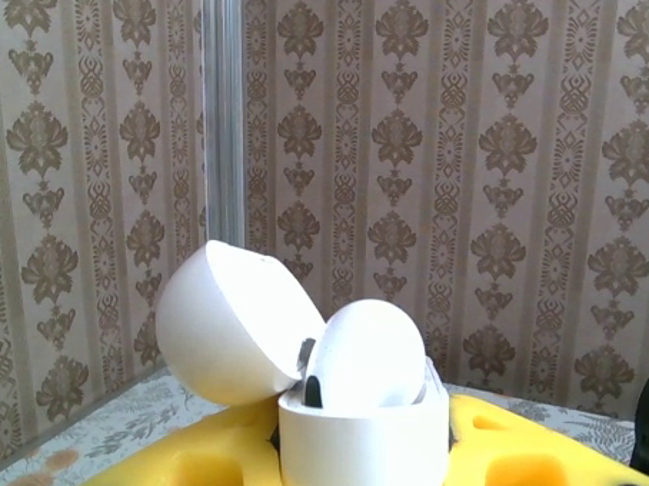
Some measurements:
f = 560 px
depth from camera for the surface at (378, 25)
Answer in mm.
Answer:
693
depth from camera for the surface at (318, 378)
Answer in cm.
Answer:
6.9
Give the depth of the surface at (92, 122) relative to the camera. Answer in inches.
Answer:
24.4
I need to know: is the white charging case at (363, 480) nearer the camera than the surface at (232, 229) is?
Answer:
yes
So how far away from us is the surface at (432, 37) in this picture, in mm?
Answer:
668
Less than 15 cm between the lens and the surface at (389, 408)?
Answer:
yes
